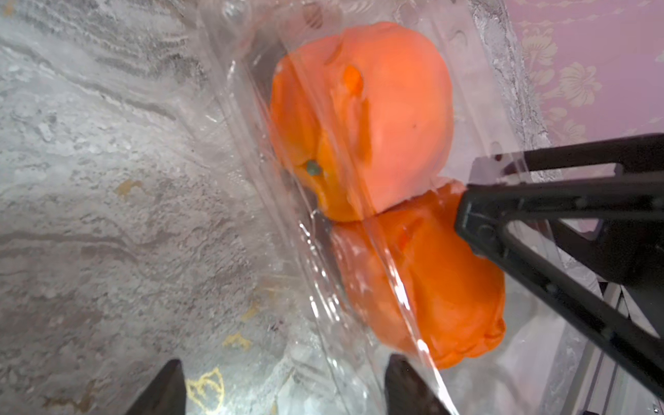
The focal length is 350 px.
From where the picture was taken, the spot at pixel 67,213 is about 103 millimeters away.
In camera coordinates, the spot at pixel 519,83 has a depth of 402 millimeters.
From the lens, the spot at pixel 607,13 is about 431 millimeters away.
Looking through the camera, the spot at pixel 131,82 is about 121 millimeters away.
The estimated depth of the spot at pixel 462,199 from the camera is 130 millimeters.
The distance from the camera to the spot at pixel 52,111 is 102 millimeters.
